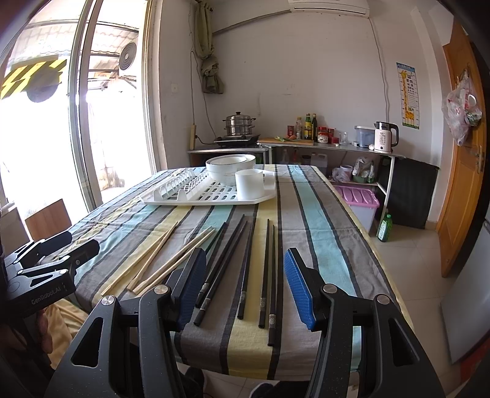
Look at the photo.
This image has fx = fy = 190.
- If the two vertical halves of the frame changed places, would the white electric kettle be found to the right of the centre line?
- no
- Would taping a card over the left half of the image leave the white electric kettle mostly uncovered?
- yes
